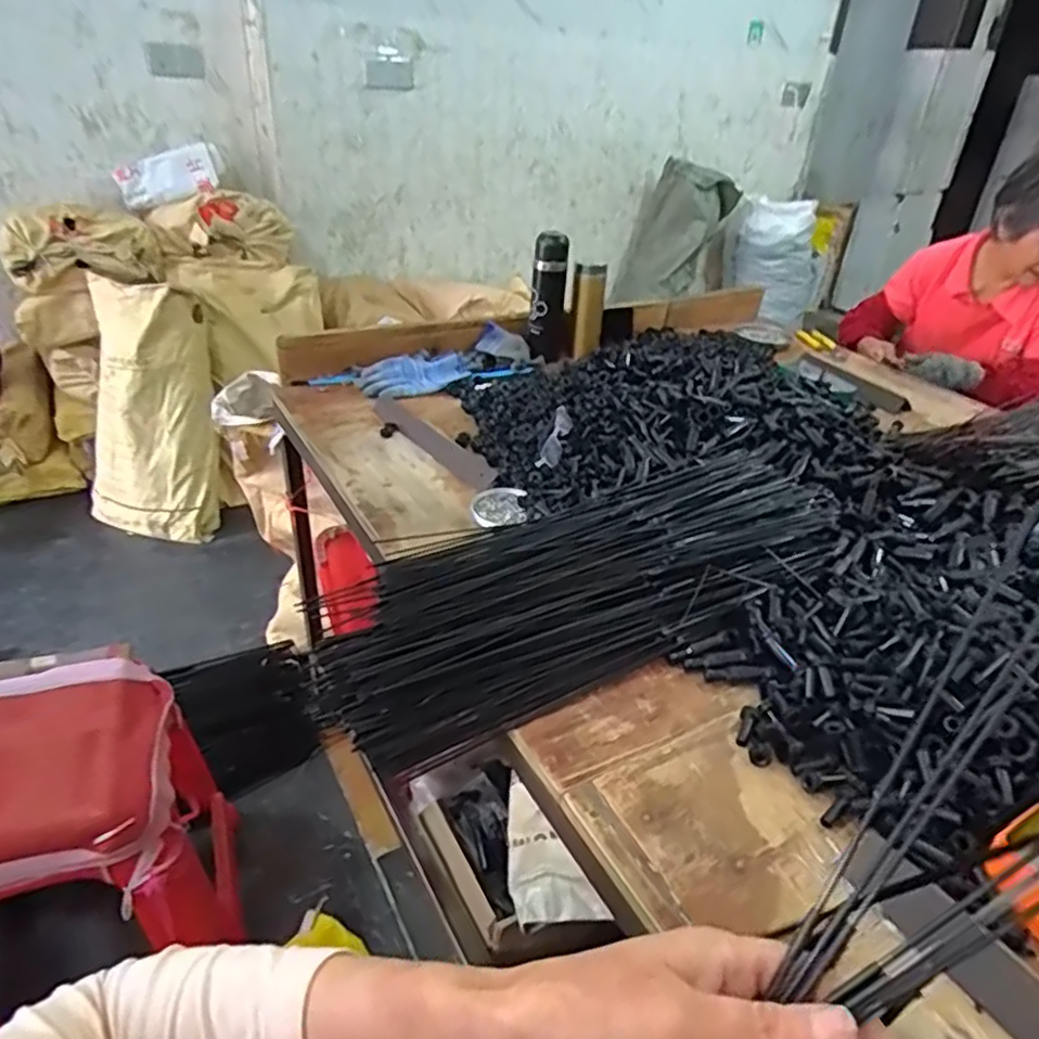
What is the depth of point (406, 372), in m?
1.240
